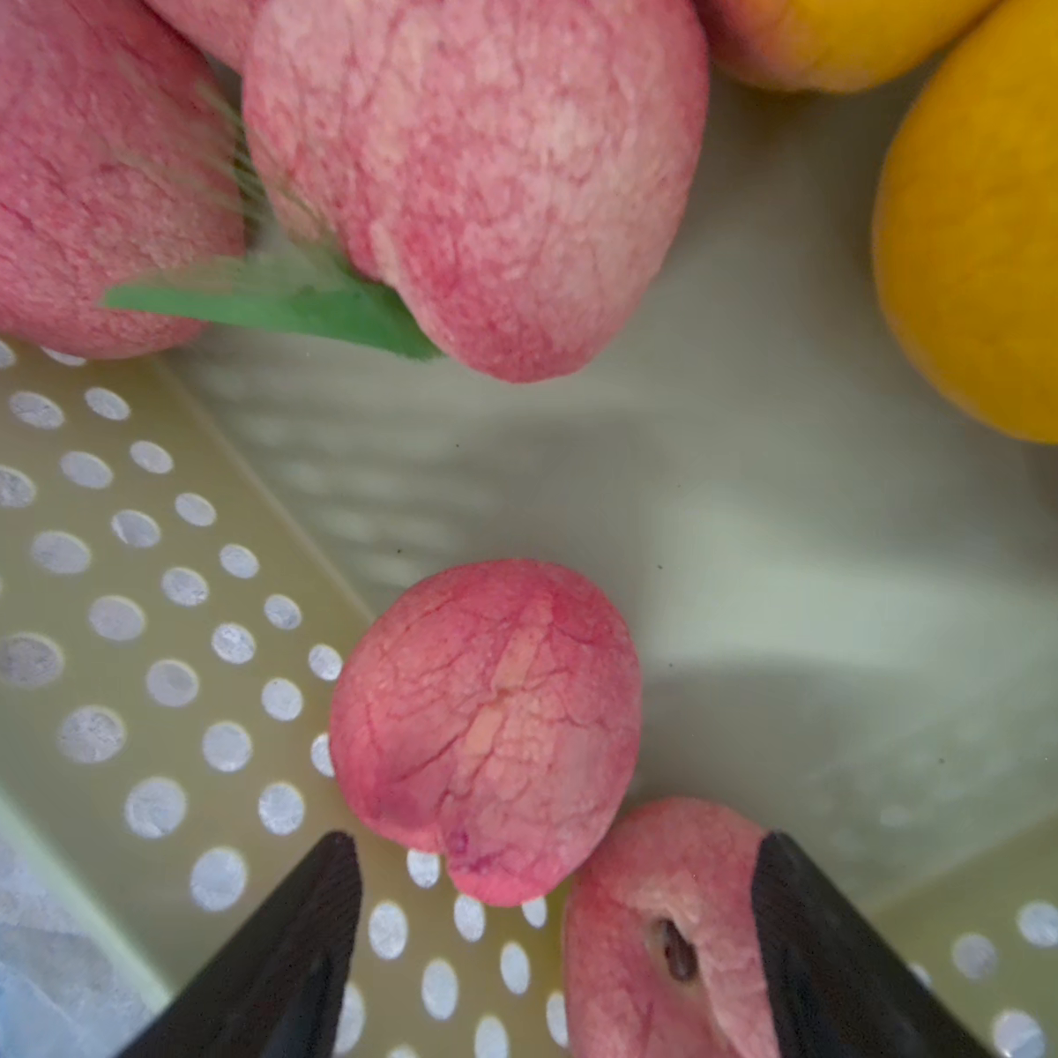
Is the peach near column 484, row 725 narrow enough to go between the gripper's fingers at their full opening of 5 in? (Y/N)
Y
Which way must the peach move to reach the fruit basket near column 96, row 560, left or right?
left
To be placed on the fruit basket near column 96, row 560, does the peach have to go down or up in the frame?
up
